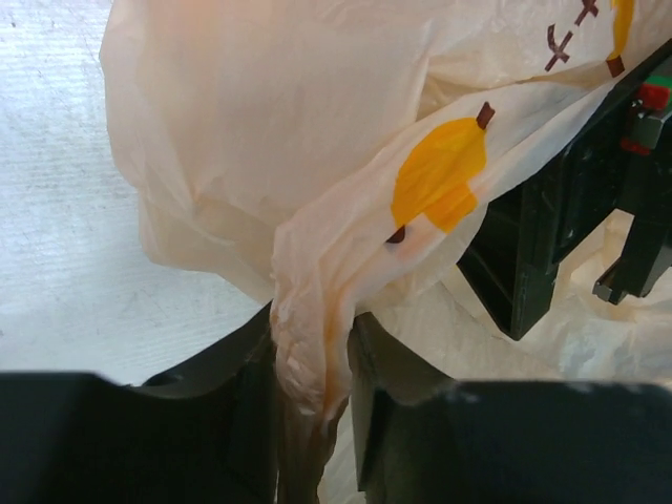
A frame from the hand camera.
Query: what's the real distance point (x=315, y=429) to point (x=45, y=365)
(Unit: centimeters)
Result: Best guess: 19.6 centimeters.
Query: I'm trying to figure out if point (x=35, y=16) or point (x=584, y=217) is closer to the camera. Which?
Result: Going with point (x=584, y=217).
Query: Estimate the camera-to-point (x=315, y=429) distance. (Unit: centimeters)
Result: Point (x=315, y=429) sits about 10.4 centimeters away.
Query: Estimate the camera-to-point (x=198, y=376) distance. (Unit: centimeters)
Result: Around 7.1 centimeters.
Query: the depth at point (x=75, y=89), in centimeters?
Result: Point (x=75, y=89) sits about 19.1 centimeters away.
